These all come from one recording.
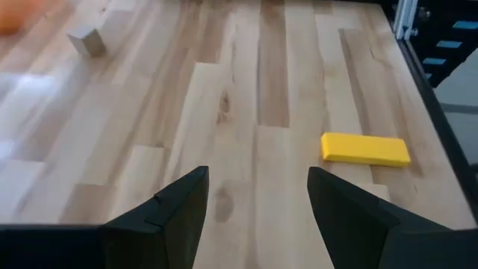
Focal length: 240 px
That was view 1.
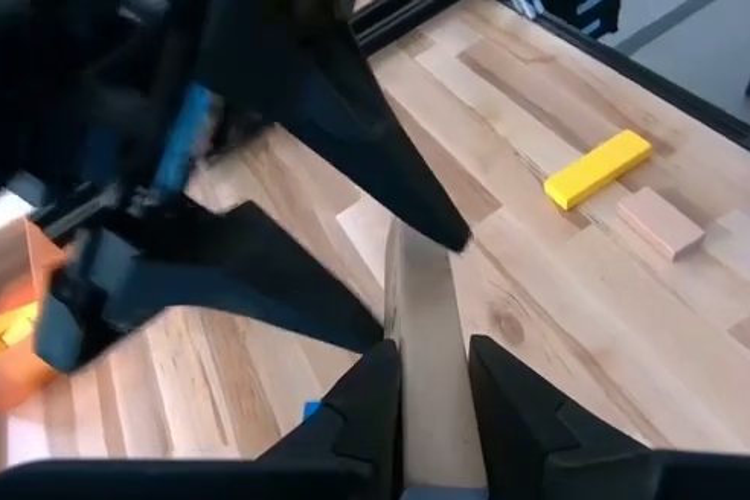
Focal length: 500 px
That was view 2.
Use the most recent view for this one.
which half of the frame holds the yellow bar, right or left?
right
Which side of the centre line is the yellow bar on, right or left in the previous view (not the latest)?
right
